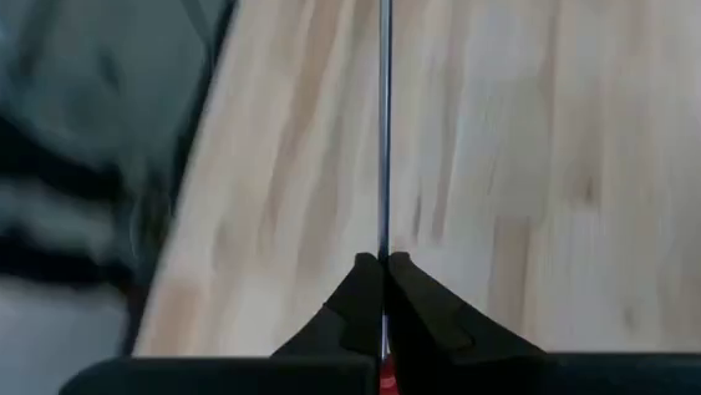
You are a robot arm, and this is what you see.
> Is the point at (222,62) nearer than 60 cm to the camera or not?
Yes
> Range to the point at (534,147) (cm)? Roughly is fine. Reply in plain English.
The point at (534,147) has a depth from the camera of 37 cm.
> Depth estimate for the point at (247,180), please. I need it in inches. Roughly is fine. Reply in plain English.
Relative to the camera, the point at (247,180) sits at a depth of 16 in.
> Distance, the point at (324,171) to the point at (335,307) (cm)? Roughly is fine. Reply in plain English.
As the crow flies, the point at (324,171) to the point at (335,307) is 32 cm.
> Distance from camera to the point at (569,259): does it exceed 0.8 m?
No
